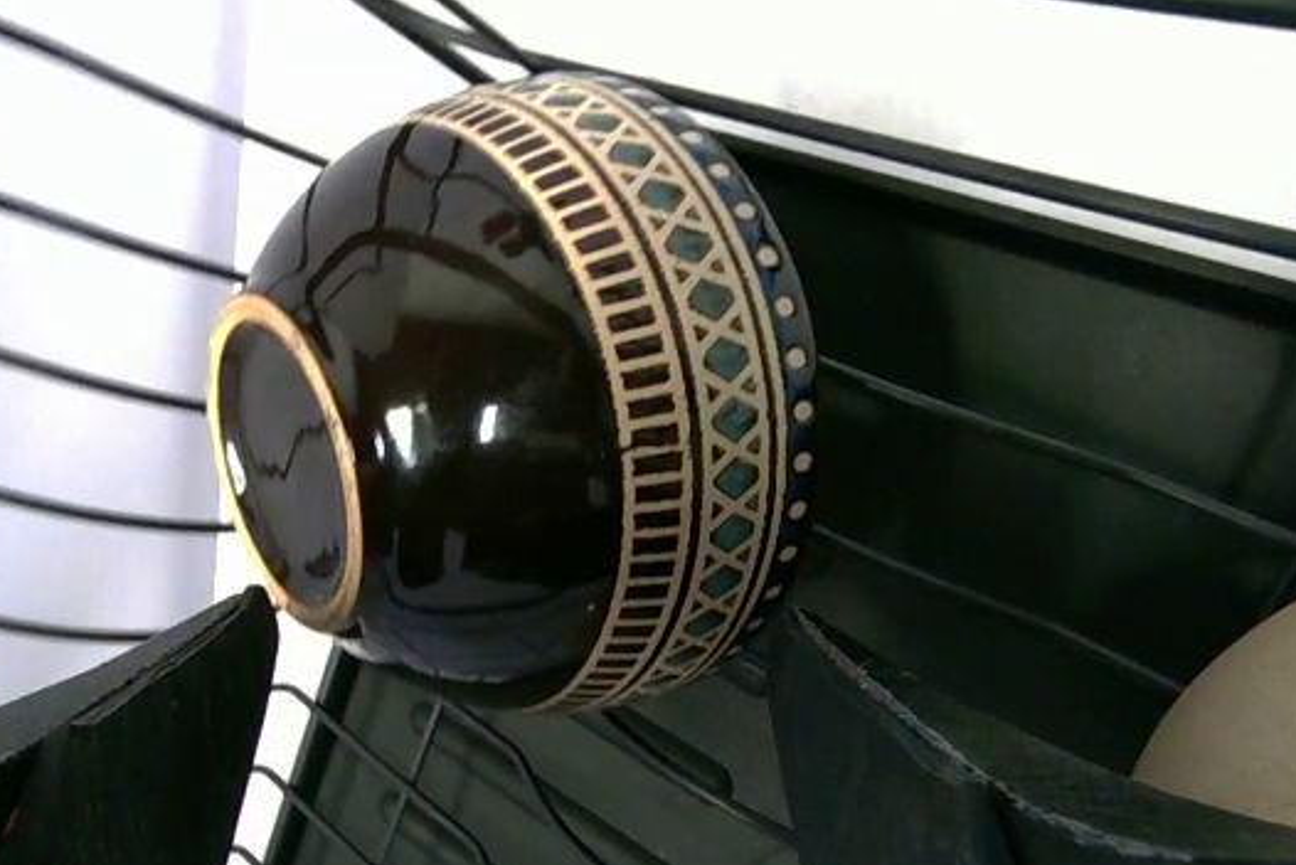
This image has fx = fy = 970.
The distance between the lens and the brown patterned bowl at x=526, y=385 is 12.3cm.
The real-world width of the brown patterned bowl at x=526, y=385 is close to 9.3cm.
